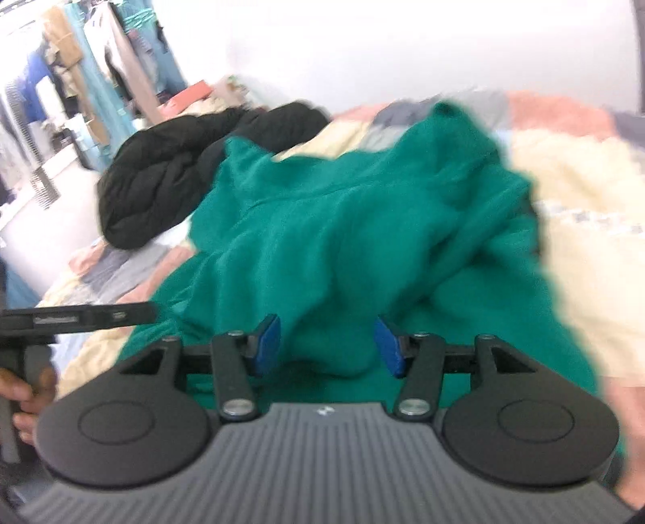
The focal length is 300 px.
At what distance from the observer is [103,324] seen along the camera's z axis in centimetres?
23.8

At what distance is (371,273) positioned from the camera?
0.223 metres

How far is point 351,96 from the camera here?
1693 millimetres

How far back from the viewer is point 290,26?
4.781ft

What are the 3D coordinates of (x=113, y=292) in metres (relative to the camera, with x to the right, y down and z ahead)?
(-0.439, 0.085, 0.499)

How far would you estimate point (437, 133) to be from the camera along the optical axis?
27.9cm

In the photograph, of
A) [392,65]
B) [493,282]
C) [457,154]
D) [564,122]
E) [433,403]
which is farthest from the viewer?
[392,65]

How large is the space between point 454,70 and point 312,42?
0.866 meters

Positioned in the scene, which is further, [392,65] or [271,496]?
[392,65]

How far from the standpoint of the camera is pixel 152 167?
1.974 feet

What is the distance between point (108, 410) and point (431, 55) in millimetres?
1838

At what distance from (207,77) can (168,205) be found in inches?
73.78

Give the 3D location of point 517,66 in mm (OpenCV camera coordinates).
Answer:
(1061, -1029, 1153)

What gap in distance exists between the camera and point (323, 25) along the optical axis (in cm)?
140.6

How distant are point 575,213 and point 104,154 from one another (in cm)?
186.1

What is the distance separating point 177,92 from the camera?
182.3 centimetres

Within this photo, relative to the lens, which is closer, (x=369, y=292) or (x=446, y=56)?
(x=369, y=292)

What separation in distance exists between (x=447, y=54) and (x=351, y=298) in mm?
1698

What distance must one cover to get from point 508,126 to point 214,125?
79.4cm

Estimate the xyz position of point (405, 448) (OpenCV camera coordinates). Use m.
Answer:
(0.015, 0.036, 0.045)

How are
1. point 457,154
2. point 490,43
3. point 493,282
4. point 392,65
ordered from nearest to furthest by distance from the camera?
point 493,282 → point 457,154 → point 490,43 → point 392,65

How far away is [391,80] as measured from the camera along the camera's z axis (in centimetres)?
152.8

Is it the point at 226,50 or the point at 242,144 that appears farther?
the point at 226,50
